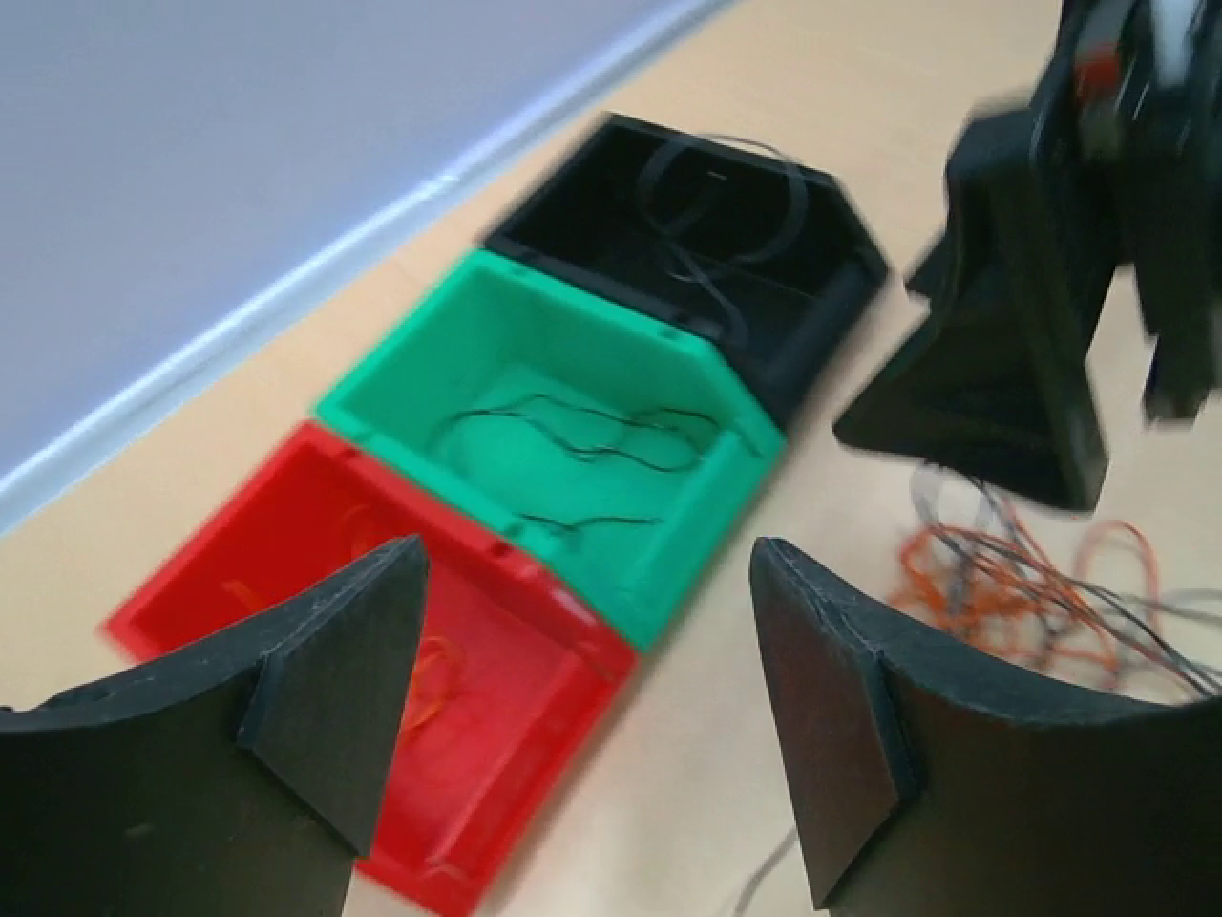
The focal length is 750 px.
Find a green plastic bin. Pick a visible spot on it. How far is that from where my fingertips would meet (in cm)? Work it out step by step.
Where the fingertips would meet: pixel (586, 550), depth ≈ 14.9 cm
Green plastic bin: pixel (579, 425), depth ≈ 40.3 cm
Ahead = object depth - fingertip depth = 40.3 - 14.9 = 25.4 cm
Right of the fingertips ≈ -1.4 cm
Down from the fingertips ≈ -4.0 cm
Distance = √(ahead² + right² + down²) = √(25.4² + (-1.4)² + (-4.0)²) = 25.8 cm
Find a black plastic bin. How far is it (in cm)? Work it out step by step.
Pixel: (646, 195)
Edges: (570, 157), (848, 328)
Size in the image = √((848 - 570)² + (328 - 157)²) = 326 px
Real size ≈ 17.5 cm
Depth = focal length × real size / size in the image = 750 × 17.5 / 326 = 40.3 cm
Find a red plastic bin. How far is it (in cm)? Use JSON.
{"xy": [520, 667], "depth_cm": 34.0}
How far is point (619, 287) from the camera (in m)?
0.351
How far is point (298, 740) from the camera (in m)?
0.090
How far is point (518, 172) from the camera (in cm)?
53.4
